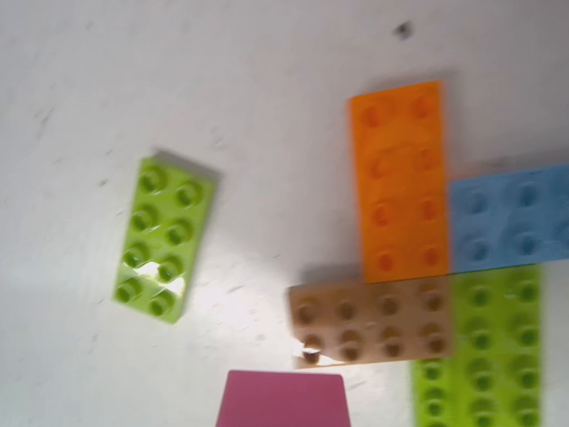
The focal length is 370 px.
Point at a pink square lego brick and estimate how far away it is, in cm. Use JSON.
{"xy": [282, 426], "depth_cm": 8.4}
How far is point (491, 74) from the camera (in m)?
0.135
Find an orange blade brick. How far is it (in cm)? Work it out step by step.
Position in the image: (395, 117)
Edge pixels: (358, 186), (444, 178)
Span in pixels = √((444 − 358)² + (186 − 178)²) = 86 px
True span ≈ 3.0 cm
Depth = focal length × true span / span in pixels = 370 × 3.0 / 86 = 12.9 cm
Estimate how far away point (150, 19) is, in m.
0.146
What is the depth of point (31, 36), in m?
0.154
